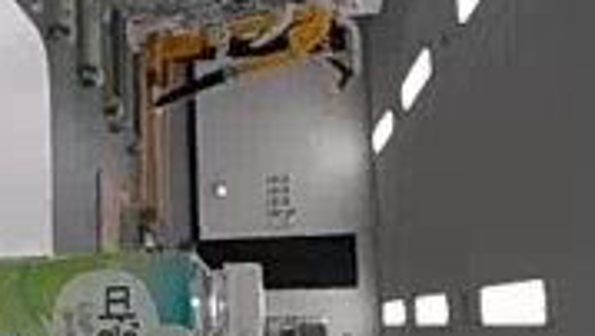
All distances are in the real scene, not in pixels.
### Measure how far point (360, 277) and point (496, 297) are from each other. No need to be exact.
About 4.7 m

### Find the depth of point (81, 217). No need to be exact.
About 3.9 m

### Answer this for the image: point (433, 134) closer to the camera than point (344, 307)?
Yes

### distance point (111, 164) and point (344, 307)
No need to be exact.
About 6.0 m

### How far off is point (360, 277) from whoever took this picture? No need to be exact.
About 10.2 m

### From where the camera is, is point (490, 161) the more distant one compared to point (111, 164)?
Yes

### Say the depth of point (496, 297). No need to be exact.
About 5.5 m

